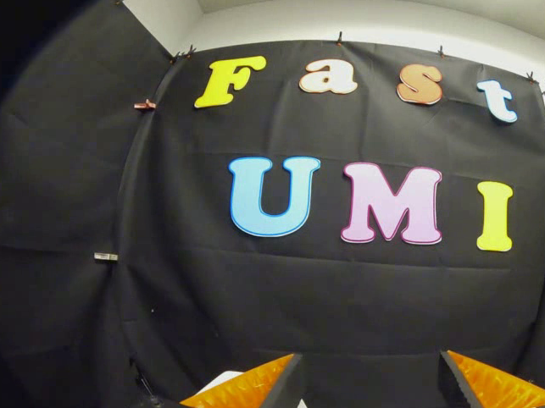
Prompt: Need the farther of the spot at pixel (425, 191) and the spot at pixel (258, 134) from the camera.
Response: the spot at pixel (258, 134)

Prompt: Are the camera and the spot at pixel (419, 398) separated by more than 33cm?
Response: yes

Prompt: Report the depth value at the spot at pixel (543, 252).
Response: 68.2cm

